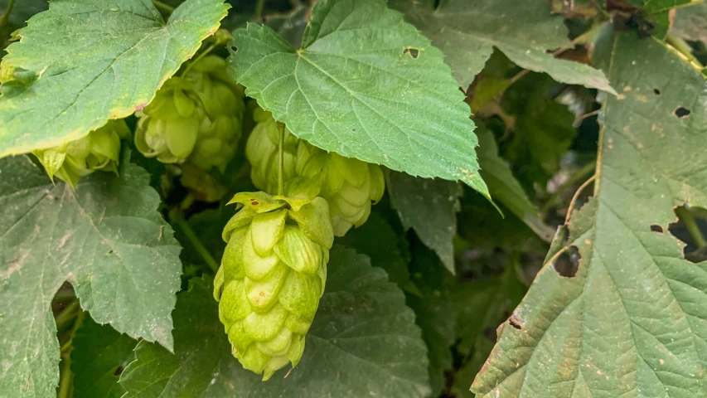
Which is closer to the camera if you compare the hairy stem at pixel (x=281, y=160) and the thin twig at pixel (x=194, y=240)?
The hairy stem, by the look of it.
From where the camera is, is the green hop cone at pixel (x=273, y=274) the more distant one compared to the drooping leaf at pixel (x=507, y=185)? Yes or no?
no
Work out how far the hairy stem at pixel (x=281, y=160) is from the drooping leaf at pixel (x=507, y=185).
Estimated: 0.083 meters.
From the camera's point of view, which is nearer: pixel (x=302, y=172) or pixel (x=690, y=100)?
It's pixel (x=302, y=172).
